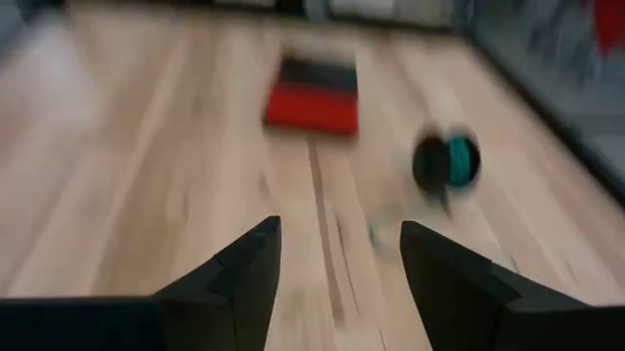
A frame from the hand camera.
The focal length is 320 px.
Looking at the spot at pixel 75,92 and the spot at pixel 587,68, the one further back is the spot at pixel 587,68.
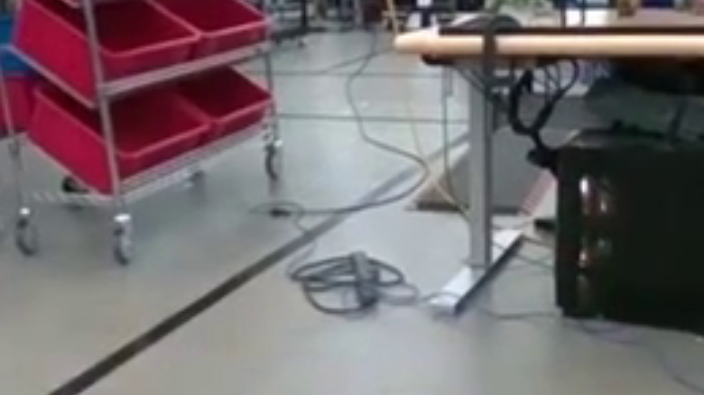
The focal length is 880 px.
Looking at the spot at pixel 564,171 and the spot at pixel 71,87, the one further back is the spot at pixel 71,87.
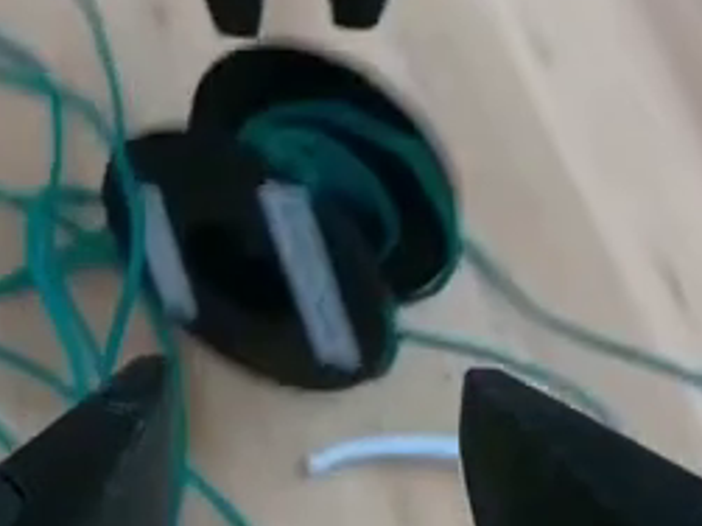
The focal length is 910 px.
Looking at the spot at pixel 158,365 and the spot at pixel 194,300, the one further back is the spot at pixel 194,300.
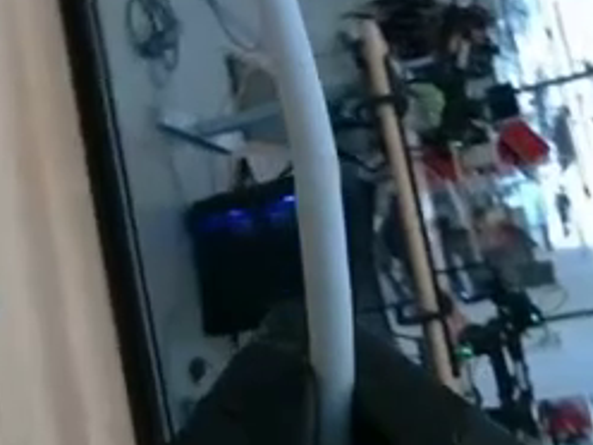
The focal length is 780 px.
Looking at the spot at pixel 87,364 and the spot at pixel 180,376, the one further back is the spot at pixel 180,376.
